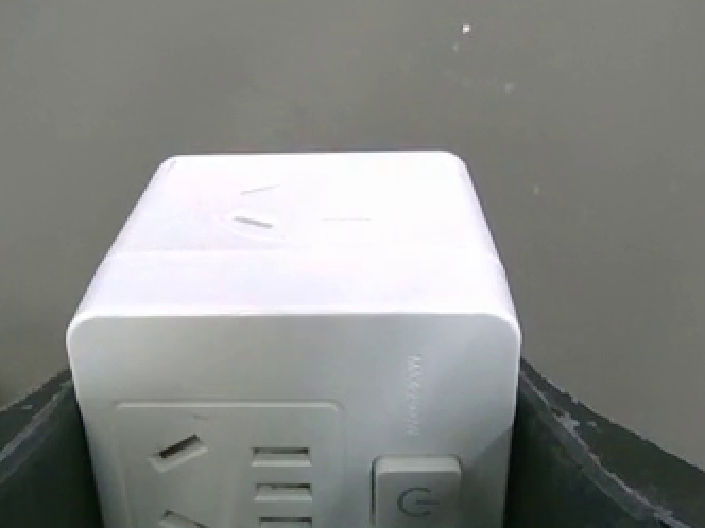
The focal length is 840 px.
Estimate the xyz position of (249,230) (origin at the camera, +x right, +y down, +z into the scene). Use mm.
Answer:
(-15, -5, 123)

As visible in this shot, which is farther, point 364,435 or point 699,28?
point 699,28

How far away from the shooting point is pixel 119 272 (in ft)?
0.372

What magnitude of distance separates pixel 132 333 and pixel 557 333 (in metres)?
0.113

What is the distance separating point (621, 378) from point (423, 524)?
0.283ft

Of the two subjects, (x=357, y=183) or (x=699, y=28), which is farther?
(x=699, y=28)

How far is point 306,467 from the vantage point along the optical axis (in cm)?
11.3

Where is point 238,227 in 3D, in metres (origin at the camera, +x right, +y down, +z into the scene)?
(-0.017, -0.005, 0.124)

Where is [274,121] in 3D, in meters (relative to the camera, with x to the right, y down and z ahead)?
(-0.020, -0.036, 0.211)

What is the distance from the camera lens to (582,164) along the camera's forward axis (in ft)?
0.679

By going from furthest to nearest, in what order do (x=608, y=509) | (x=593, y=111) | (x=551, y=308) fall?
(x=593, y=111) > (x=551, y=308) > (x=608, y=509)

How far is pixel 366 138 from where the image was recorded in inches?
8.24

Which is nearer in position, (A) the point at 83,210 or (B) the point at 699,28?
(A) the point at 83,210

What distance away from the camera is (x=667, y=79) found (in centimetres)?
21.7

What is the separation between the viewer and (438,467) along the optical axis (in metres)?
0.112

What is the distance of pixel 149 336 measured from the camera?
4.15 inches

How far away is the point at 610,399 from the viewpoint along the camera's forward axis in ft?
0.605

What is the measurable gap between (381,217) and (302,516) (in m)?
0.045

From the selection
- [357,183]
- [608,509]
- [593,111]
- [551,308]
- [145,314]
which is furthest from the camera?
[593,111]

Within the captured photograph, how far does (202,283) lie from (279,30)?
0.425 feet

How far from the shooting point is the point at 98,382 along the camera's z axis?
0.108 metres

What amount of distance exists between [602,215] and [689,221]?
0.021 meters

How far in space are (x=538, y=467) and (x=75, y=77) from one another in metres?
0.163
